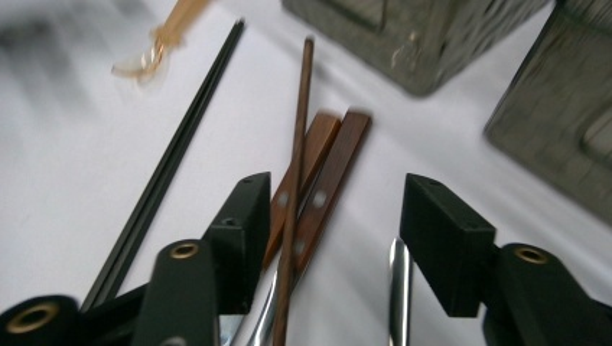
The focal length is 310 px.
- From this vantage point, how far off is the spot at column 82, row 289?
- Roughly 16.8 centimeters from the viewpoint.
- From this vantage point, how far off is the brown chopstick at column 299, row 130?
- Roughly 18.4 centimeters from the viewpoint.
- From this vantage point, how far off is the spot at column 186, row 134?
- Roughly 20.3 centimeters from the viewpoint.
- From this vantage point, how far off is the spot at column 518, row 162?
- Roughly 16.2 centimeters from the viewpoint.
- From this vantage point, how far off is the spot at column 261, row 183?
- Roughly 9.4 centimeters from the viewpoint.
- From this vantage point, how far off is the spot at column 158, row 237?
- Roughly 17.6 centimeters from the viewpoint.
